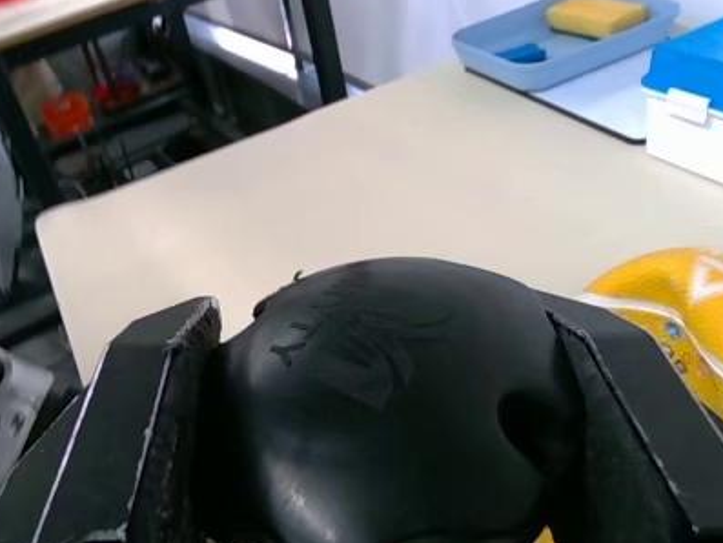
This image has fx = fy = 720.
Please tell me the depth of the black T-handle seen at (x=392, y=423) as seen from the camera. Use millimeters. 68 mm
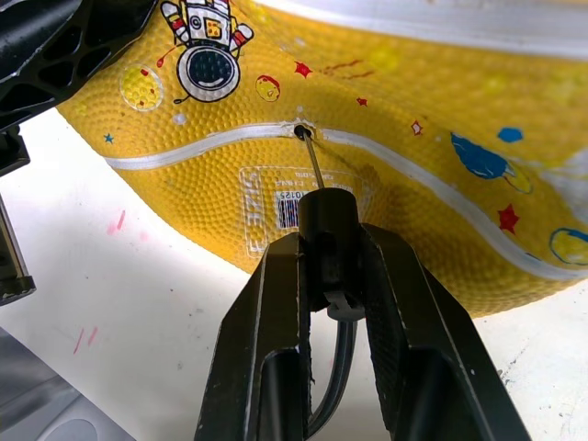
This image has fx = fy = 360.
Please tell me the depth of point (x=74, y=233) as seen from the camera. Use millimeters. 250 mm
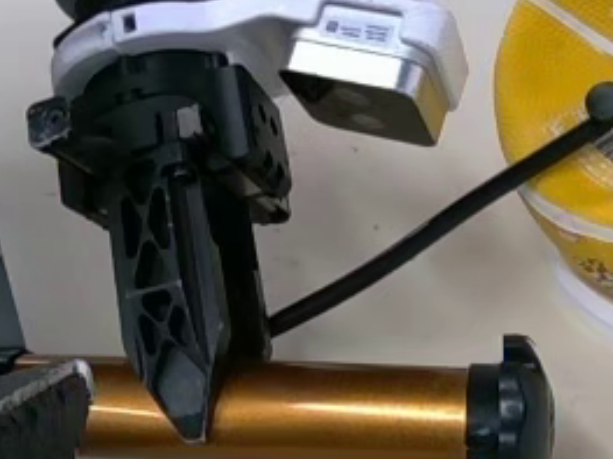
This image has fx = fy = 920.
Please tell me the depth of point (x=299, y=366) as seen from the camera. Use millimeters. 242 mm
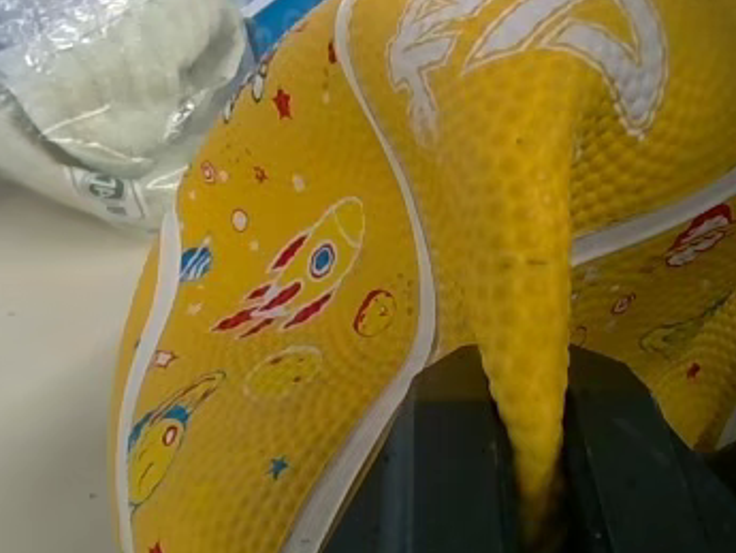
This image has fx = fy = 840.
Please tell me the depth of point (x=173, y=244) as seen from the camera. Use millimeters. 169 mm
